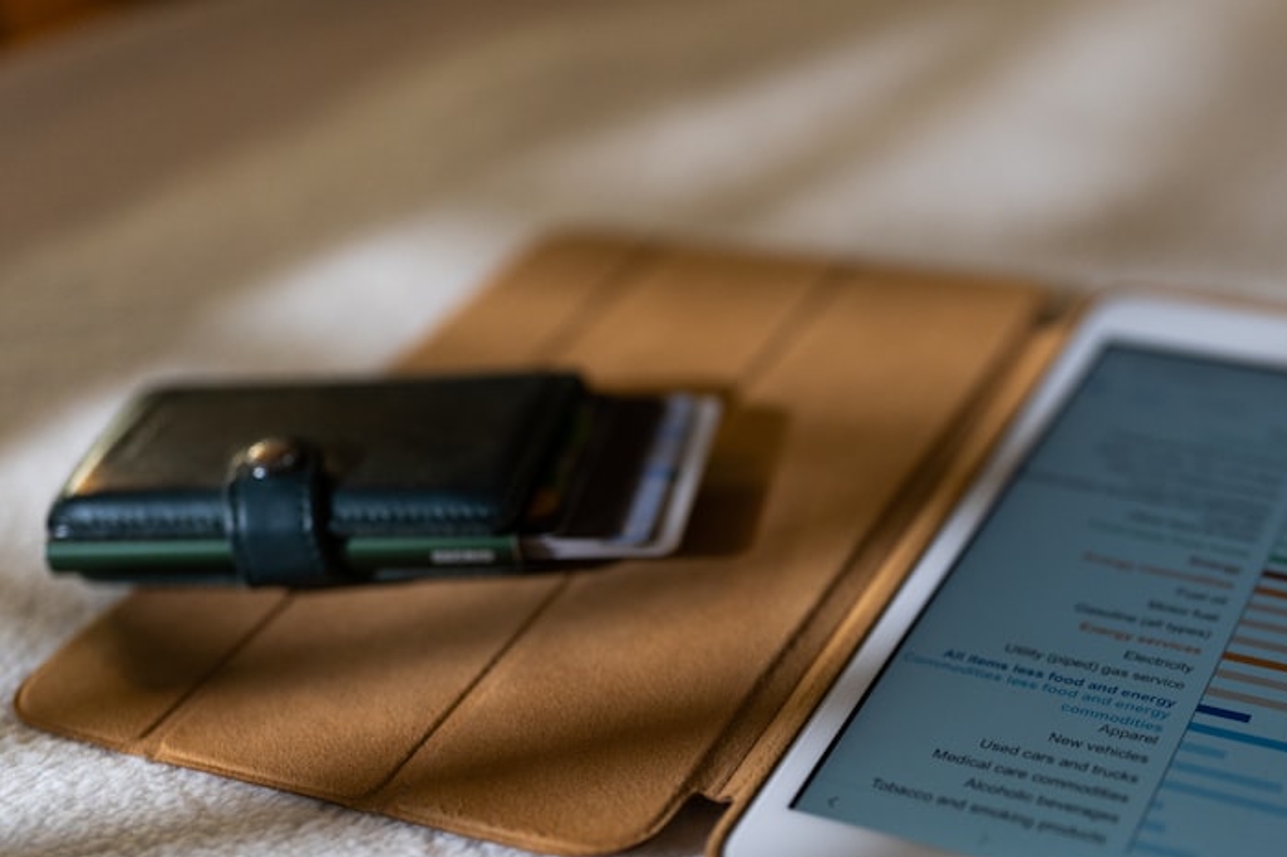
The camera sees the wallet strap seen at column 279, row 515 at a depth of 0.428 m.
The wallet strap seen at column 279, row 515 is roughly 0.017 m across.
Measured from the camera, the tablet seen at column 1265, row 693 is 0.396 m away.
